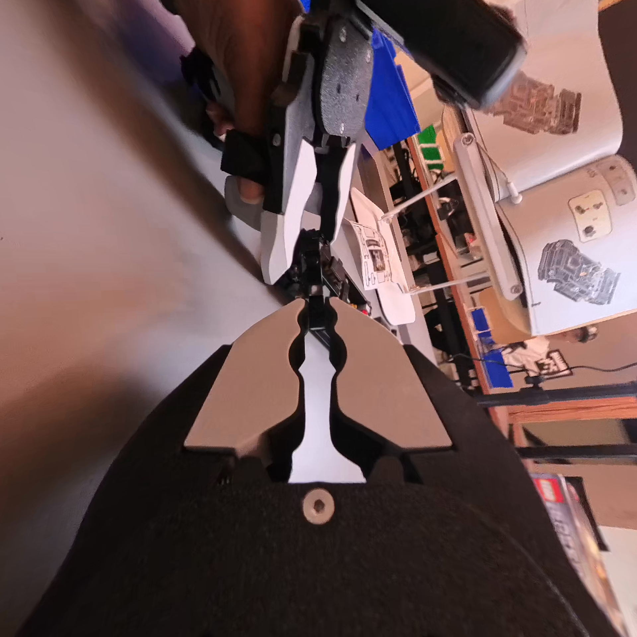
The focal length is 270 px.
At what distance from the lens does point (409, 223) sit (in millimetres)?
2336

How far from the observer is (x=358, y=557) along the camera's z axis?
0.04 m

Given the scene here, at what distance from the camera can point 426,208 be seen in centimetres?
169.6

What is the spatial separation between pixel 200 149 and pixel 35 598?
22.3 cm

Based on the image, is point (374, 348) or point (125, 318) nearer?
point (374, 348)

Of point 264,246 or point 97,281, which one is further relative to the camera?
point 264,246

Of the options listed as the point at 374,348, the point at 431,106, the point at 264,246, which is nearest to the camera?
the point at 374,348

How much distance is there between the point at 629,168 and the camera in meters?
0.29

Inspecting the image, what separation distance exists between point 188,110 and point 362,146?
1.535 ft

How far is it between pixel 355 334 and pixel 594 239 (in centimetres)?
36.5

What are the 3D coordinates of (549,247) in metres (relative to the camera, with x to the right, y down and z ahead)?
(0.264, -0.081, 0.305)

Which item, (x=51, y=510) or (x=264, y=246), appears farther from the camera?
(x=264, y=246)

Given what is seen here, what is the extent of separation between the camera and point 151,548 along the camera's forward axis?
0.04 meters

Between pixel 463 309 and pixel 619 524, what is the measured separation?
4.09 m

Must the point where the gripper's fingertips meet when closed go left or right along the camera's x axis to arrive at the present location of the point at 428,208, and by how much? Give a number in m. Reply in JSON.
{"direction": "right", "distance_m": 0.693}

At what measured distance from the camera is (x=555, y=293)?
0.32 metres

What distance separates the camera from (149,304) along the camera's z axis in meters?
0.13

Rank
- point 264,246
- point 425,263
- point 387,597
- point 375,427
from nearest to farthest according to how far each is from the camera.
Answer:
point 387,597 → point 375,427 → point 264,246 → point 425,263

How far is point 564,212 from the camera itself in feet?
0.98

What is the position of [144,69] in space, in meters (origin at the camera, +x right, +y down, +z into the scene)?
(-0.105, -0.151, 0.162)

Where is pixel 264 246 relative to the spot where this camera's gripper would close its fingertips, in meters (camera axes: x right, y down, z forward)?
(-0.035, -0.039, 0.029)

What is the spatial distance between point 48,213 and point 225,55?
0.12m

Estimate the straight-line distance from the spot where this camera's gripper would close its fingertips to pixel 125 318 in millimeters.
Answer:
89

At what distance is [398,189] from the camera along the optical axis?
2.29 meters

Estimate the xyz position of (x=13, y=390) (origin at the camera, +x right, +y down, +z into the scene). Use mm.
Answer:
(-99, 23, 86)

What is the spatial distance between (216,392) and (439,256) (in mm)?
1817

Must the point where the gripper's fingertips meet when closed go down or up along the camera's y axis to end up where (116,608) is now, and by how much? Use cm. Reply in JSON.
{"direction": "down", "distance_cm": 5.0}
